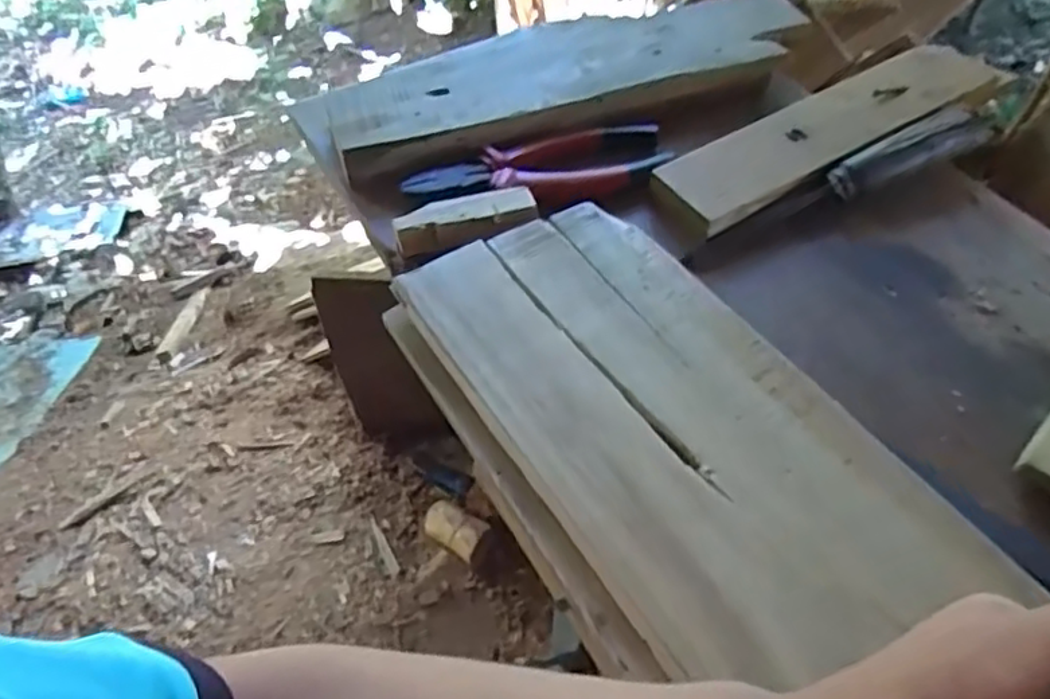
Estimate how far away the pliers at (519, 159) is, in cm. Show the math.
Opposite edges: (400, 185), (657, 147)
Actual size across the line of sight: about 17.9 cm
Size in the image = sqrt((657 - 400)^2 + (185 - 147)^2) = 260 px
Focal length: about 770 px
Distance from the camera = focal length * actual size / size in the image = 770 * 17.9 / 260 = 53.0 cm
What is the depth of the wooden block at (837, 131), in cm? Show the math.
Opposite edges: (671, 210), (976, 57)
Actual size across the line of sight: about 23.5 cm
Size in the image = sqrt((976 - 671)^2 + (210 - 57)^2) = 341 px
Distance from the camera = focal length * actual size / size in the image = 770 * 23.5 / 341 = 53.1 cm
